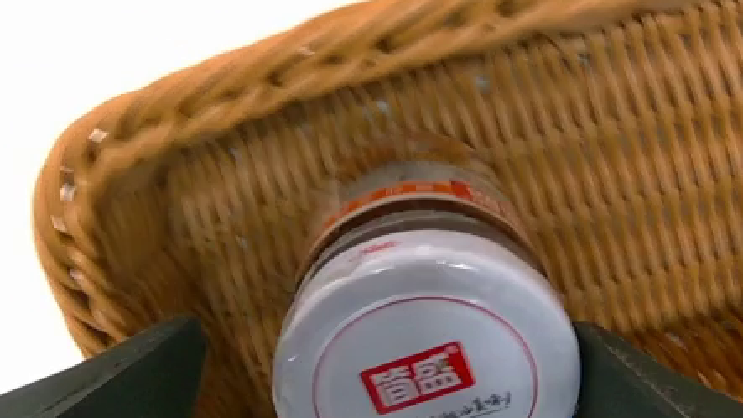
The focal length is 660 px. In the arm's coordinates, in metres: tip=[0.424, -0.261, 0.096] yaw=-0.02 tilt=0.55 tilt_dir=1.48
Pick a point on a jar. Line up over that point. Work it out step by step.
Jar: pixel (428, 355)
Spot straight below the gripper: (379, 335)
Offset right in the image ≈ 0.010 m
Offset up in the image ≈ 0.006 m, after correcting for the viewing angle (in raw pixels, the point is below the landing spot)
Image right, in the arm's axes = (cos(yaw), sin(yaw)) = (cos(-0.02), sin(-0.02)) = (1.000, -0.020)
Image up, in the arm's axes = (-sin(yaw), cos(yaw)) = (0.020, 1.000)
Move = offset right × image right + offset up × image up = 0.010 × (1.000, -0.020) + 0.006 × (0.020, 1.000) = (0.010, 0.006) m
Target = tip + move = (0.424, -0.261) + (0.010, 0.006) = (0.434, -0.255) m
Distance to move = √(0.010² + 0.006²) = 0.012 m
Lined up before moving (within 0.02 m)? 0.012 < 0.02, so yes
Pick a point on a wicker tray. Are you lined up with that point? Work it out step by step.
Wicker tray: pixel (629, 66)
Spot straight below the gripper: (379, 335)
Offset right in the image ≈ 0.078 m
Offset up in the image ≈ 0.056 m
Image right, in the arm's axes = (cos(yaw), sin(yaw)) = (cos(-0.02), sin(-0.02)) = (1.000, -0.020)
Image up, in the arm's axes = (-sin(yaw), cos(yaw)) = (0.020, 1.000)
Move = offset right × image right + offset up × image up = 0.078 × (1.000, -0.020) + 0.056 × (0.020, 1.000) = (0.079, 0.054) m
Target = tip + move = (0.424, -0.261) + (0.079, 0.054) = (0.503, -0.207) m
Distance to move = √(0.079² + 0.054²) = 0.096 m
Lined up (within 0.02 m)? 0.096 ≥ 0.02, so no
